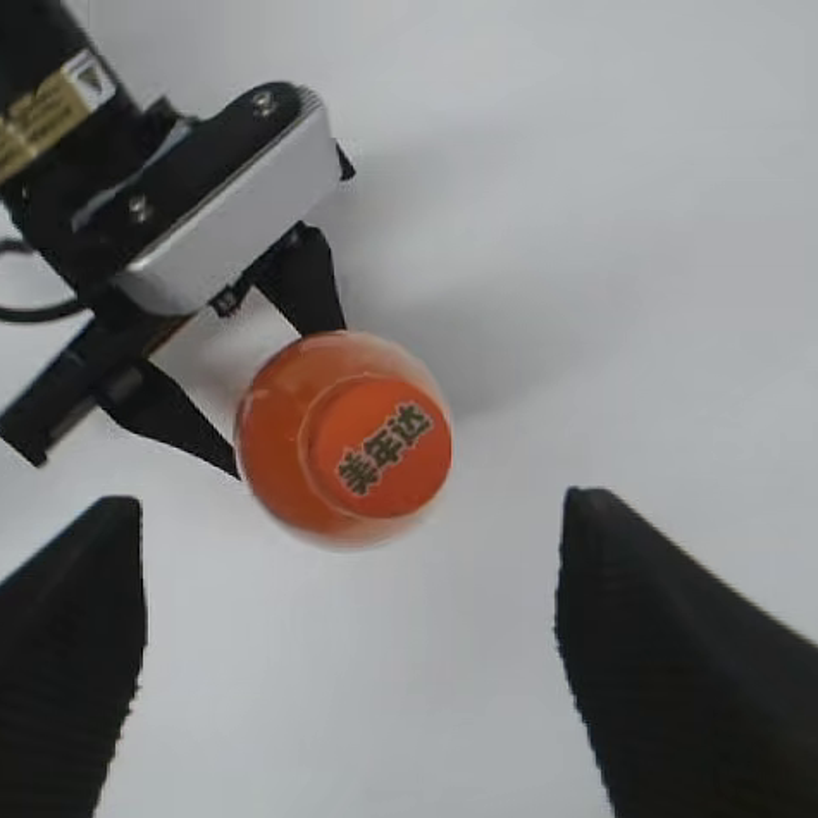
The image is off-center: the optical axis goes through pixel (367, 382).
Relative to the gripper's fingertips, what are the x, y and z of the bottle? Camera axes x right, y down, z forward; units m.
(-0.004, -0.018, 0.052)

